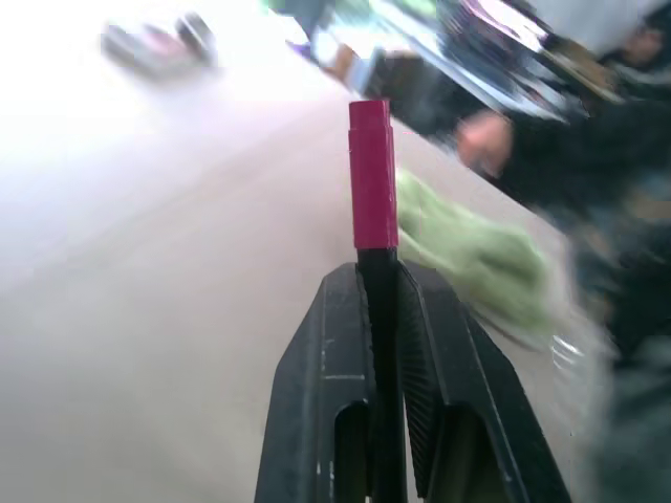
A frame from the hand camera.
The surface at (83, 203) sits 11.1 inches from the camera.
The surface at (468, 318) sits 2.8 inches from the camera.
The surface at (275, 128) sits 18.5 inches from the camera.
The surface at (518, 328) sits 15.4 inches from the camera.
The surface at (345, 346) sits 2.5 inches from the camera.
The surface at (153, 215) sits 11.9 inches from the camera.
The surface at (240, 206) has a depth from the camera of 13.8 inches.
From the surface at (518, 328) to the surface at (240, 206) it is 11.1 inches.
